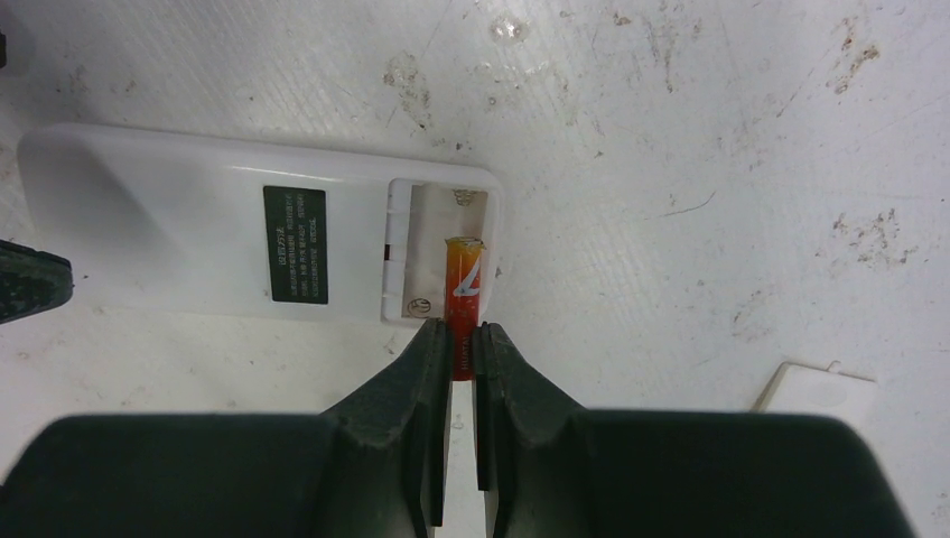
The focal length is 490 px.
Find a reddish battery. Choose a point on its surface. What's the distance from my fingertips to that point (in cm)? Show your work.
Where the fingertips would meet: at (461, 328), depth ≈ 14.9 cm
Reddish battery: at (466, 247), depth ≈ 13.7 cm
Forward = object depth − fingertip depth = 13.7 − 14.9 = -1.2 cm
Right of the fingertips ≈ 0.2 cm
Down from the fingertips ≈ -2.4 cm
Total distance = √(forward² + right² + down²) = √((-1.2)² + 0.2² + (-2.4)²) = 2.7 cm
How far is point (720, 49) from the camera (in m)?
0.142
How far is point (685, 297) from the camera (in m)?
0.181
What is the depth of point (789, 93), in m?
0.149
